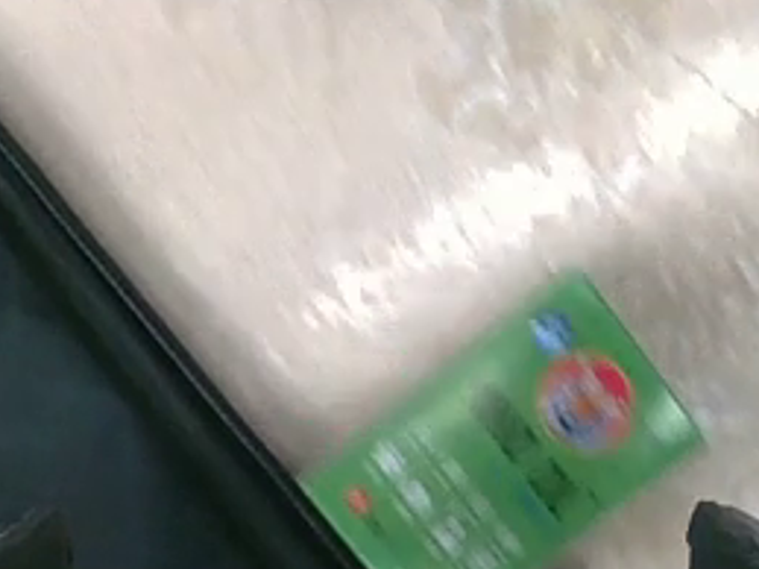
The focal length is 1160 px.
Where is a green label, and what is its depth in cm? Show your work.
Pixel: (552, 420)
Opposite edges: (371, 567), (641, 351)
Span in the image = sqrt((641 - 371)**2 + (567 - 351)**2) = 346 px
Physical span ~ 5.7 cm
Depth = focal length * physical span / span in the image = 1160 * 5.7 / 346 = 19.1 cm
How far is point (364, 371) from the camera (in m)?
0.20
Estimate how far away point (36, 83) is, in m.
0.21
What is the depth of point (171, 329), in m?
0.21
